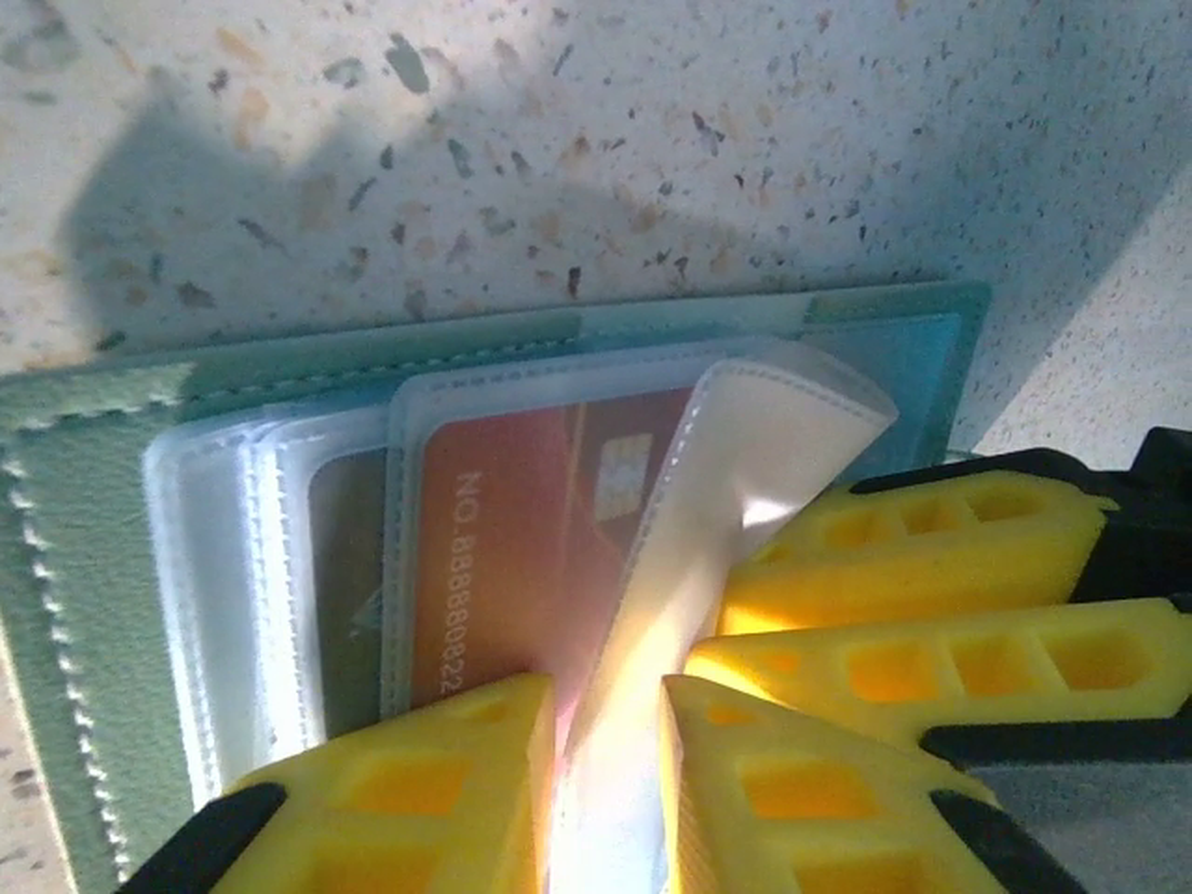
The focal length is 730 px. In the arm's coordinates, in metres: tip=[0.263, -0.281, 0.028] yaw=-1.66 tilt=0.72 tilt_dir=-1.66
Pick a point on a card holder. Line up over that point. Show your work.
Card holder: pixel (84, 559)
Spot straight below the gripper: (564, 674)
Offset right in the image ≈ -0.045 m
Offset up in the image ≈ 0.036 m
Image right, in the arm's axes = (cos(yaw), sin(yaw)) = (cos(-1.66), sin(-1.66)) = (-0.089, -0.996)
Image up, in the arm's axes = (-sin(yaw), cos(yaw)) = (0.996, -0.089)
Move = offset right × image right + offset up × image up = -0.045 × (-0.089, -0.996) + 0.036 × (0.996, -0.089) = (0.040, 0.042) m
Target = tip + move = (0.263, -0.281) + (0.040, 0.042) = (0.303, -0.239) m
Length of the move = √(0.040² + 0.042²) = 0.058 m
Lined up to begin with (within 0.02 m)? 0.058 ≥ 0.02, so no
